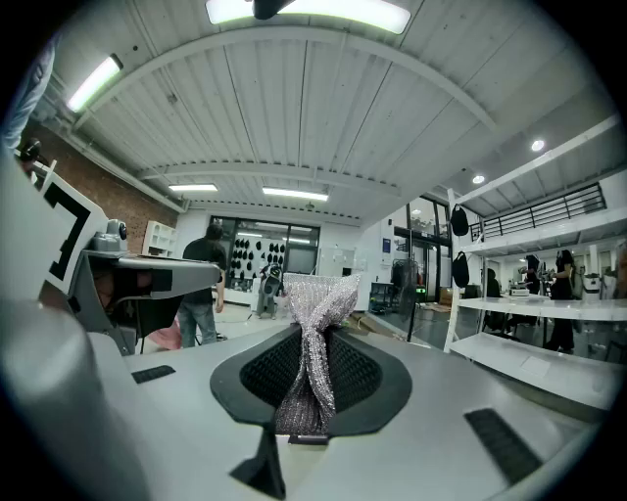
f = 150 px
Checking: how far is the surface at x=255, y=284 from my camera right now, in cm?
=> 342.1 cm
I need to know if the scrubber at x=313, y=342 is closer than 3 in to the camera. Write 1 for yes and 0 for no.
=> 0
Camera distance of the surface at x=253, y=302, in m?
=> 3.329 m
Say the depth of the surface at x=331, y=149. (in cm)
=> 183.3 cm
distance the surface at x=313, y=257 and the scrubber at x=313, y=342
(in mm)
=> 4003 mm
